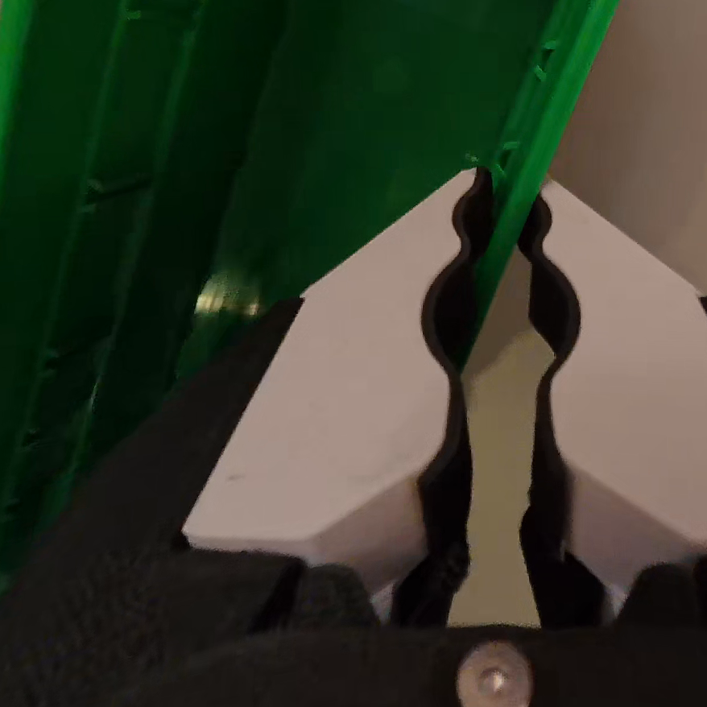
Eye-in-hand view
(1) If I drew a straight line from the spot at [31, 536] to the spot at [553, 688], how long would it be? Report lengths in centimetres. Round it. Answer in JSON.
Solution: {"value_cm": 19}
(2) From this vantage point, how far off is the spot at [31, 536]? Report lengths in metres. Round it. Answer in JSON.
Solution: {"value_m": 0.22}
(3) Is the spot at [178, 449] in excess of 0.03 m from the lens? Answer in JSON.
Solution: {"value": true}
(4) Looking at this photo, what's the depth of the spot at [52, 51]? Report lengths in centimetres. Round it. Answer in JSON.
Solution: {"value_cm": 13}
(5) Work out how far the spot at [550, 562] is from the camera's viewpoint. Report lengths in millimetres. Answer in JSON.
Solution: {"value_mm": 265}
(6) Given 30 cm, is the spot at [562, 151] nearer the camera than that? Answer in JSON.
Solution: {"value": true}
